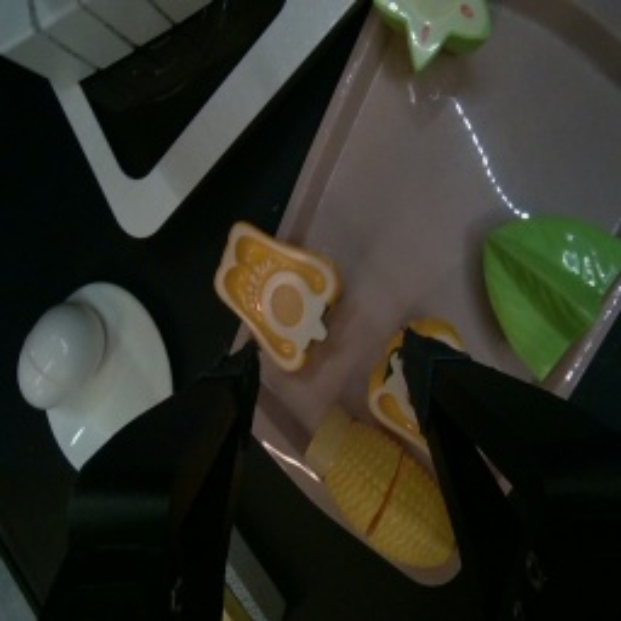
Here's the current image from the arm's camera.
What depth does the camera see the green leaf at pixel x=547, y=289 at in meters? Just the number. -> 0.149
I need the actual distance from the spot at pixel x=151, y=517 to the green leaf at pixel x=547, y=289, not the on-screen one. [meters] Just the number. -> 0.150
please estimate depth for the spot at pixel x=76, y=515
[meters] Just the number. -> 0.070
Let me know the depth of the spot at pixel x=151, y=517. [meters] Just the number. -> 0.070
